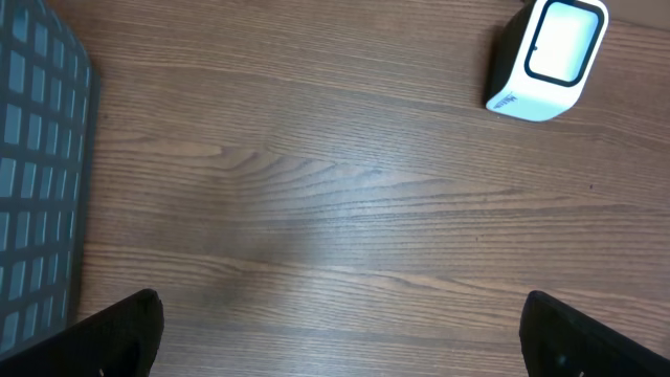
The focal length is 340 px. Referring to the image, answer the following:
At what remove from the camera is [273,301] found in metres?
0.384

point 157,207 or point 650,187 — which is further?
point 650,187

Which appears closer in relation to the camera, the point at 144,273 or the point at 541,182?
the point at 144,273

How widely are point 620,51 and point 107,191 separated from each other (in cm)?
68.0

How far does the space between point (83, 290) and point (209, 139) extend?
8.22 inches

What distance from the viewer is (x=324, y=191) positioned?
1.311 feet

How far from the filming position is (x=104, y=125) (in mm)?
371

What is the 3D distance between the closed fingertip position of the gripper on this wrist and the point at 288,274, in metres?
0.305

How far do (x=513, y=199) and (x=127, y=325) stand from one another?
0.448 m

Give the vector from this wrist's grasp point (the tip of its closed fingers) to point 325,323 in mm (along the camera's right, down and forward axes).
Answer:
(-13, 119, 295)

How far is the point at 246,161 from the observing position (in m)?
0.390

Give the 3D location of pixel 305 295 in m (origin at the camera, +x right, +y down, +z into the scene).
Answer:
(-0.036, 0.121, 0.389)

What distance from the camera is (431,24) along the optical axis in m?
0.431

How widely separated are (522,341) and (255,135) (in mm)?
351

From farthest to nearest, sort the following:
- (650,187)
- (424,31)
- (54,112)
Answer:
(650,187), (424,31), (54,112)

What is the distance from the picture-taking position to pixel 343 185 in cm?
40.3

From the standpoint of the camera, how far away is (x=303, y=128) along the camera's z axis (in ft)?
1.315

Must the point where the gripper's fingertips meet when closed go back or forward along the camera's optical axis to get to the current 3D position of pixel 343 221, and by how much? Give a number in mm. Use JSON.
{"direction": "forward", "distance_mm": 305}

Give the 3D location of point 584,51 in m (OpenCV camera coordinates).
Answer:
(0.273, -0.152, 0.371)

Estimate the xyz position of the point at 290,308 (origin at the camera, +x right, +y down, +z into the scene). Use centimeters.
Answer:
(-5.3, 13.5, 38.6)

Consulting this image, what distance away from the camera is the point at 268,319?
0.382 metres

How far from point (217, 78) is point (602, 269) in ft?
1.784

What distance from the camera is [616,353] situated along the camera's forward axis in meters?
0.064

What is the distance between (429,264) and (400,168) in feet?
0.400

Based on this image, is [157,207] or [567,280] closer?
[157,207]

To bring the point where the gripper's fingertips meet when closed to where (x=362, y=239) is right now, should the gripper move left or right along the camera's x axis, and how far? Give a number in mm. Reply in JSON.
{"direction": "right", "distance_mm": 31}

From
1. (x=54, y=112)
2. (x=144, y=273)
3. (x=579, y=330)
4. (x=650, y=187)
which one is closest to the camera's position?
(x=579, y=330)
